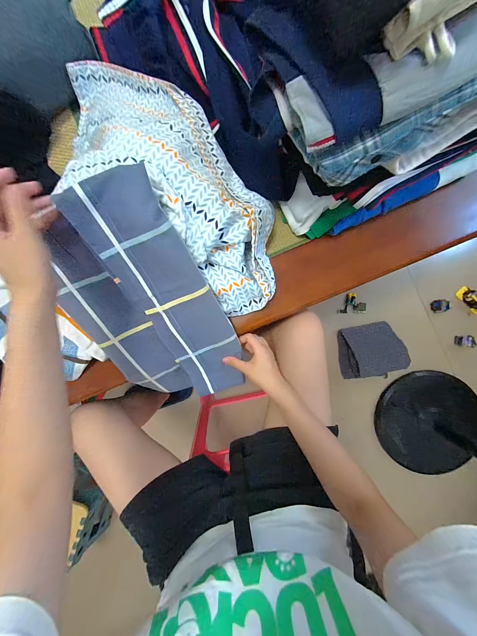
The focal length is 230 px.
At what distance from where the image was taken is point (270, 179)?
46.2 cm

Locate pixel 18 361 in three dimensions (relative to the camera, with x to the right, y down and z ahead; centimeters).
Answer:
(-22.9, 4.5, 24.2)

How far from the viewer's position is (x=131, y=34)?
0.420 m

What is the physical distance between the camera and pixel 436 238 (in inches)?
17.34

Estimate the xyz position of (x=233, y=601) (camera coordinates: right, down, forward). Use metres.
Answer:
(-0.004, 0.271, 0.222)

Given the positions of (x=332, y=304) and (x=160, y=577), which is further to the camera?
(x=332, y=304)

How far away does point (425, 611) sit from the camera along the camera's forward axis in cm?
17.0

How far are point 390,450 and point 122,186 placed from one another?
1.149 metres

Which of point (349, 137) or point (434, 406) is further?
point (434, 406)

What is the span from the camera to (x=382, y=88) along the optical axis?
23.0cm

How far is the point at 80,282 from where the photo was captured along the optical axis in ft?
1.172

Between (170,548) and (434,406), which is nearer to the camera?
(170,548)

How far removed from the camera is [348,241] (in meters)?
0.435

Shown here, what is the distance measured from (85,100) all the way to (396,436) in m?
1.351

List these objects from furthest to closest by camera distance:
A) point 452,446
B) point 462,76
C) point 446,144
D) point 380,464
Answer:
point 380,464 > point 452,446 > point 446,144 > point 462,76

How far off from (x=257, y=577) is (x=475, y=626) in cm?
17.1

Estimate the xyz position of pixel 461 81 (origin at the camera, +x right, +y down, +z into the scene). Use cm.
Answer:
(22.4, -23.8, 23.3)

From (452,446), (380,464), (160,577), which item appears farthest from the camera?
(380,464)

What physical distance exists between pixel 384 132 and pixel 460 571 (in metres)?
0.430

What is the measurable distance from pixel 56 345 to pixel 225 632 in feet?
1.062

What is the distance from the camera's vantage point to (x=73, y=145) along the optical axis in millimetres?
510

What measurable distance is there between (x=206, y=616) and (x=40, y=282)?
1.179 feet

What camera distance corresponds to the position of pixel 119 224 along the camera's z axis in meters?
0.303
